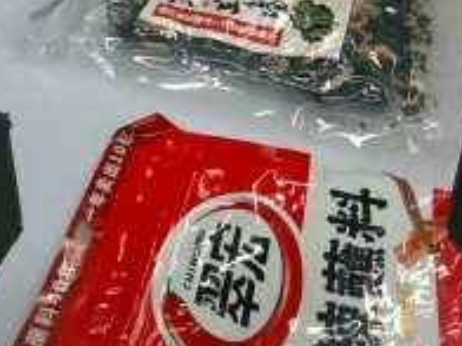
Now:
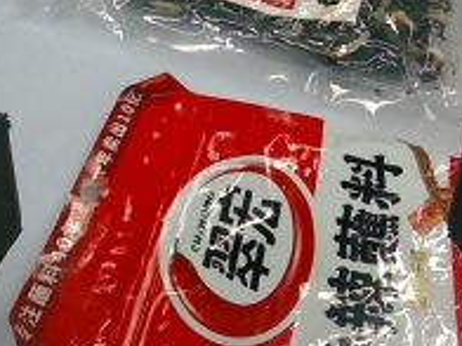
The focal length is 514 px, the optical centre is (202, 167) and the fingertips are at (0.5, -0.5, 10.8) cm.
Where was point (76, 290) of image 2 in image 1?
[72, 332]
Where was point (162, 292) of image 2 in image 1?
[155, 331]
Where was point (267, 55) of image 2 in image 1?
[254, 92]
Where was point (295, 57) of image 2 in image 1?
[282, 94]
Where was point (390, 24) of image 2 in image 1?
[373, 59]
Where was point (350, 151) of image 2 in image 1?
[336, 186]
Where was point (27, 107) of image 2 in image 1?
[23, 148]
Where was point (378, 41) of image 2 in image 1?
[361, 76]
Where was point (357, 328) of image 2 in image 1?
out of view
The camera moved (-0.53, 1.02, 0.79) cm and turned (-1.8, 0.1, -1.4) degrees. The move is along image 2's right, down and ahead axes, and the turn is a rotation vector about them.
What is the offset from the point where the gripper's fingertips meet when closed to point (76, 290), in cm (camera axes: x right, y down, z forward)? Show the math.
Match in image 1: (72, 332)
Lens distortion: small
With the camera's turn undone = (72, 332) rotated by (1.8, -0.1, 1.4) degrees = (69, 311)
Parallax in y = 311 - 290 = 21 px
Pixels from centre = 311 - 167 = 144 px
Depth = (focal length * move down - pixels from centre * move ahead) / parallax = (514 * 1.02 - 144 * 0.79) / 21 = (524.28 - 113.76) / 21 = 410.52 / 21 = 19.5 cm
Right of the camera = (x - centre x) * depth / focal length = (76 - 202) * 19.5 / 514 = -4.8 cm
Down from the camera = (y - centre y) * depth / focal length = (290 - 167) * 19.5 / 514 = 4.7 cm
Offset = (right, down, depth) - fingertips = (-4.8, 4.7, 19.5) - (0.5, -0.5, 10.8) = (-5.3, 5.2, 8.7) cm
Between the fingers? no
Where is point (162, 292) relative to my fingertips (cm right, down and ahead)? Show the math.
Match in image 1: (155, 331)
Lens distortion: small
With the camera's turn undone = (155, 331) rotated by (1.8, -0.1, 1.4) degrees = (151, 312)
Parallax in y = 312 - 292 = 20 px
Pixels from centre = 312 - 167 = 145 px
Depth = (focal length * move down - pixels from centre * move ahead) / parallax = (514 * 1.02 - 145 * 0.79) / 20 = (524.28 - 114.55) / 20 = 409.73 / 20 = 20.5 cm
Right of the camera = (x - centre x) * depth / focal length = (162 - 202) * 20.5 / 514 = -1.6 cm
Down from the camera = (y - centre y) * depth / focal length = (292 - 167) * 20.5 / 514 = 5.0 cm
Offset = (right, down, depth) - fingertips = (-1.6, 5.0, 20.5) - (0.5, -0.5, 10.8) = (-2.1, 5.5, 9.7) cm
Between the fingers? no
